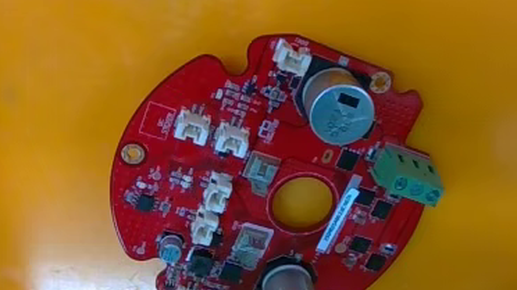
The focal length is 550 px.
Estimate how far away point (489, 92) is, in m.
0.157
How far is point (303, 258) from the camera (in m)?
0.169
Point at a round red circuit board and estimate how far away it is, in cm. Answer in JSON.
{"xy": [277, 188], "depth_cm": 15.7}
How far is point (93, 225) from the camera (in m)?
0.172
